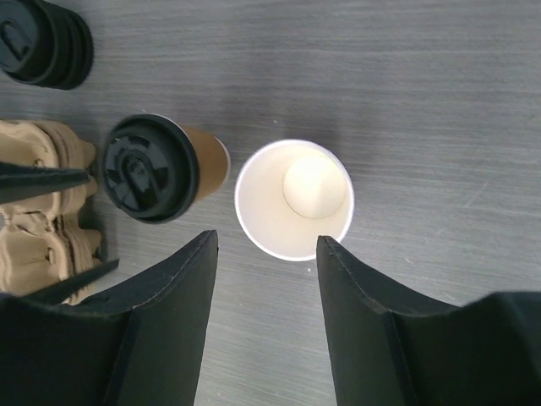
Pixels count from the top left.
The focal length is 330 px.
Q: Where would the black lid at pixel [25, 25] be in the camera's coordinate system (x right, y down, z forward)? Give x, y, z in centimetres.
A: (-24.0, -17.2, 32.0)
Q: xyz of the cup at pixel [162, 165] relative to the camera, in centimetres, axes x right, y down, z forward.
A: (-8.1, -2.8, 24.6)
